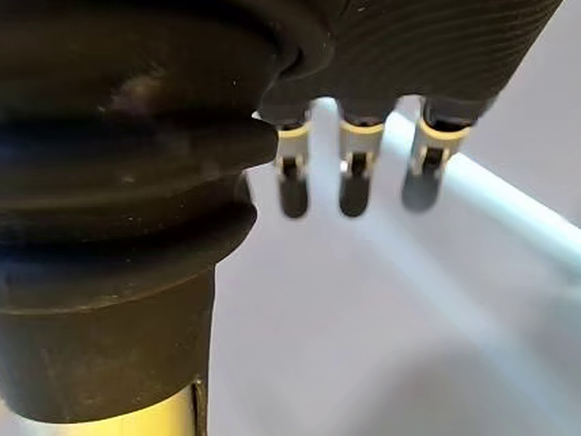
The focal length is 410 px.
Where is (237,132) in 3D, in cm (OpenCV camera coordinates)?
(-0.8, -1.3, 6.6)

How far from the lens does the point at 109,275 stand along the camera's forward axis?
62mm

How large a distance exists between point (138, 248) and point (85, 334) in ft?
0.064

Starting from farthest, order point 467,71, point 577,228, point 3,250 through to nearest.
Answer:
point 577,228, point 467,71, point 3,250

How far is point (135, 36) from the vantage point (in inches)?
2.06

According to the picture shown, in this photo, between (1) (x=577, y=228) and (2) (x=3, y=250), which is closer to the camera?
(2) (x=3, y=250)

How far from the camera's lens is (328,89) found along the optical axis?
3.59 inches

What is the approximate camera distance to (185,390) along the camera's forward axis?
85mm

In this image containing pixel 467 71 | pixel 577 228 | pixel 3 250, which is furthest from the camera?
pixel 577 228

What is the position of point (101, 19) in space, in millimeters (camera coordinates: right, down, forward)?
(-22, -23, 50)

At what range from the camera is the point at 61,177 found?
0.178 feet

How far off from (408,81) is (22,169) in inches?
2.85

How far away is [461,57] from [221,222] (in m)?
0.055

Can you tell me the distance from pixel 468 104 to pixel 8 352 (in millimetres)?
113

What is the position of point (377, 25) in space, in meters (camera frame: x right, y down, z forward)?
(0.015, -0.033, 0.074)

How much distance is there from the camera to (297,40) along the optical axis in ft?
0.219

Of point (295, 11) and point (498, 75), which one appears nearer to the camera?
point (295, 11)

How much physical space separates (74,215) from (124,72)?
0.074 feet

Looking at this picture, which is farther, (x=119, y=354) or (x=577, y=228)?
(x=577, y=228)

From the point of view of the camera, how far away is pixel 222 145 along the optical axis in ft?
0.208

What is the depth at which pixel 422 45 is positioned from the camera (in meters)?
0.079

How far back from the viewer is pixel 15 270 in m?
0.060
